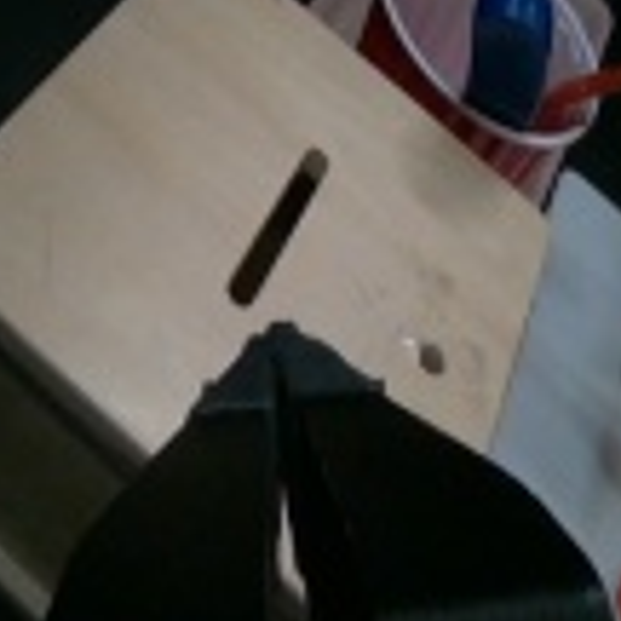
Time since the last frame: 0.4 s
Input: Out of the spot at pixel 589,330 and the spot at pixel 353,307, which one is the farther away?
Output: spot at pixel 589,330
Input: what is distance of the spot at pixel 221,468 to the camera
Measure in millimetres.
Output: 98
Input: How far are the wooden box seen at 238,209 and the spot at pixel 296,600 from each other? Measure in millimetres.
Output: 86
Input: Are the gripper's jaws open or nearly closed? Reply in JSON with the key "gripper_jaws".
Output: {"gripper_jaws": "nearly closed"}
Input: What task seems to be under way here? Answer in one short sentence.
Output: The gripper seems to be working over a wooden surface with a slot in it, though the exact task isn't clear.
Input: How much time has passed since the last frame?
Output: 0.4 seconds
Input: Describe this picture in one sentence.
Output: A dark gripper points at a pale wooden surface with a long slot in it, and a white-rimmed container holding something blue and something red sits behind it.
